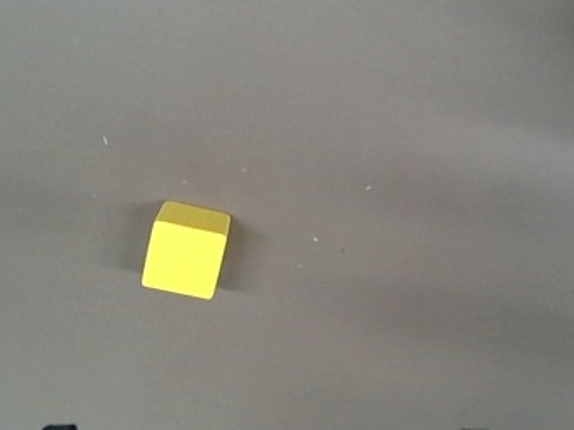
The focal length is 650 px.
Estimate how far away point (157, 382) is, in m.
0.519
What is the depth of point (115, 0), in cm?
43.0
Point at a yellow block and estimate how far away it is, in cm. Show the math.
Position in the image: (189, 234)
Endpoints: (177, 291), (195, 207)
Span in pixels = sqrt((195 - 177)**2 + (291 - 207)**2) = 86 px
True span ~ 6.2 cm
Depth = focal length * true span / span in pixels = 650 * 6.2 / 86 = 46.9 cm
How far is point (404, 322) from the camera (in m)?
0.511
